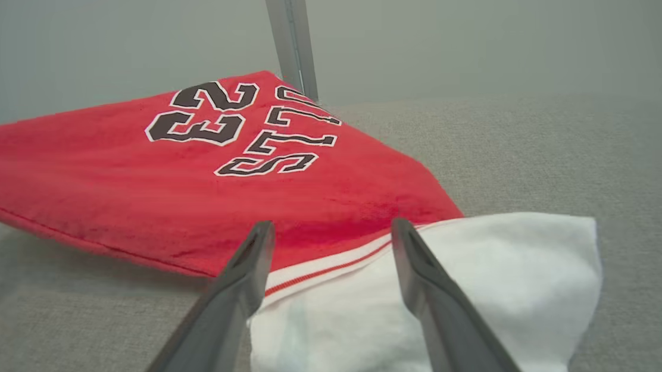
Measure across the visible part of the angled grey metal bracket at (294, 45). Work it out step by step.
Real size ~ 6.6 cm
Opposite edges: (275, 48), (311, 43)
Apparent size = sqrt((311 - 275)**2 + (48 - 43)**2) = 36 px
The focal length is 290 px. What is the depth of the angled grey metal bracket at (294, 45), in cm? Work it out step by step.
Depth = focal length * real size / apparent size = 290 * 6.6 / 36 = 53.2 cm
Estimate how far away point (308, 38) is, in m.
0.530
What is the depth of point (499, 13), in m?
0.464
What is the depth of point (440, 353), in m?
0.067
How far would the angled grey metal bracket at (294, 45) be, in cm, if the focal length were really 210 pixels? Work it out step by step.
Depth = focal length * real size / apparent size = 210 * 6.6 / 36 = 38.5 cm
